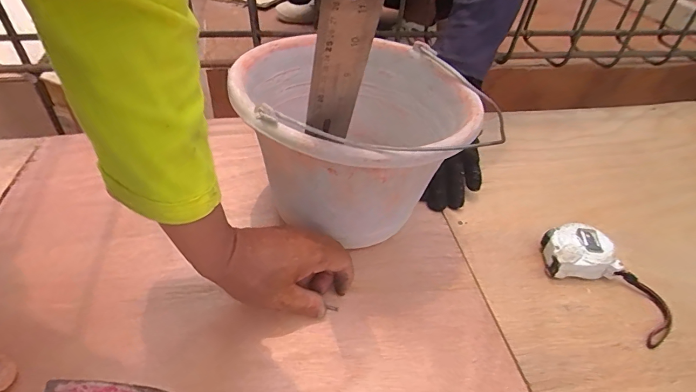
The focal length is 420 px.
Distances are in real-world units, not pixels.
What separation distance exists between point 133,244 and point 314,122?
26.6 centimetres

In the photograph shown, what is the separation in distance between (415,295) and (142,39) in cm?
33.5

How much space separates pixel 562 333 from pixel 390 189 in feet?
0.75

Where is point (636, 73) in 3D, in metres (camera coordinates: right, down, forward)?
(0.834, -0.353, 1.224)

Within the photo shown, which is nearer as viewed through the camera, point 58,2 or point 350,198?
point 58,2

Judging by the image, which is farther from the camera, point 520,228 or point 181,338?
point 520,228

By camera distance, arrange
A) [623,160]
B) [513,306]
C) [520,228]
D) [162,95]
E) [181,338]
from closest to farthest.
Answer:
1. [162,95]
2. [181,338]
3. [513,306]
4. [520,228]
5. [623,160]

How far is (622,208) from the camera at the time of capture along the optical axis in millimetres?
598

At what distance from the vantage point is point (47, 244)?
46.3 cm

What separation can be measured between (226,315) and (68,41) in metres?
0.26

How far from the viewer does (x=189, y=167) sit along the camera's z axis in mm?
302

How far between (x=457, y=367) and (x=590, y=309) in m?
0.17

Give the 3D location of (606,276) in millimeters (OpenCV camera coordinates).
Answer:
(288, 90, 472)

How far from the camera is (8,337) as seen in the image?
373mm

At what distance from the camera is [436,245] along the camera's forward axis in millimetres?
497

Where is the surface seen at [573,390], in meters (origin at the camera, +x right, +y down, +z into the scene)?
(0.201, 0.173, 0.378)

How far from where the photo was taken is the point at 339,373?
368 millimetres

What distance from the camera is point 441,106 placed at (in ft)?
1.53

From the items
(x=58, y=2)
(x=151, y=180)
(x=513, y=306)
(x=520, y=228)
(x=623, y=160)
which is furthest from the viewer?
(x=623, y=160)

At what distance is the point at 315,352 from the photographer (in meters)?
0.38

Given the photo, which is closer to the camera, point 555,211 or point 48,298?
point 48,298

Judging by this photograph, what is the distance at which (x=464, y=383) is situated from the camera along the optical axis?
373mm

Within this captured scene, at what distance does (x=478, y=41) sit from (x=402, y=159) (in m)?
0.25
